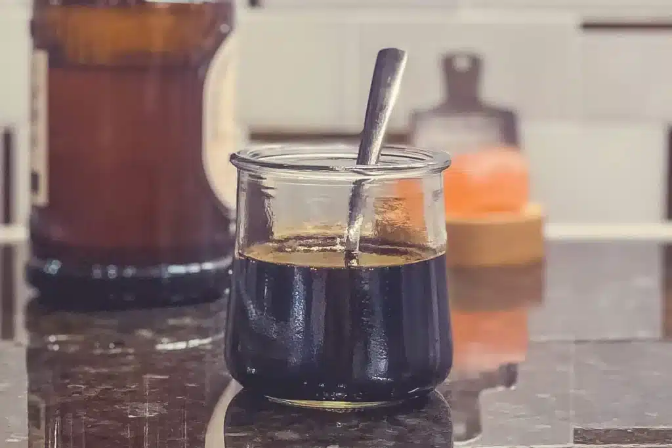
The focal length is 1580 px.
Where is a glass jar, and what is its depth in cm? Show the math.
Position in the image: (329, 298)
Edge pixels: (333, 145), (344, 407)
Span in pixels = √((344 − 333)² + (407 − 145)²) = 262 px
Physical span ≈ 8.2 cm
Depth = focal length × physical span ÷ span in pixels = 1580 × 8.2 ÷ 262 = 49.5 cm
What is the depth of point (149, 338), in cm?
58.2
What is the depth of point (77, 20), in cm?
61.4
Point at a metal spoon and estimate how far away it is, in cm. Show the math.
Position in the image: (373, 137)
Edge pixels: (345, 262), (392, 48)
Span in pixels = √((392 − 345)² + (262 − 48)²) = 219 px
Physical span ≈ 6.9 cm
Depth = focal length × physical span ÷ span in pixels = 1580 × 6.9 ÷ 219 = 49.8 cm
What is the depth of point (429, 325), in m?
0.500
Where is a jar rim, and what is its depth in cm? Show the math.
Position in the image: (337, 161)
Edge pixels: (230, 159), (448, 162)
Span in pixels = √((448 − 230)² + (162 − 159)²) = 218 px
Physical span ≈ 7.1 cm
Depth = focal length × physical span ÷ span in pixels = 1580 × 7.1 ÷ 218 = 51.5 cm
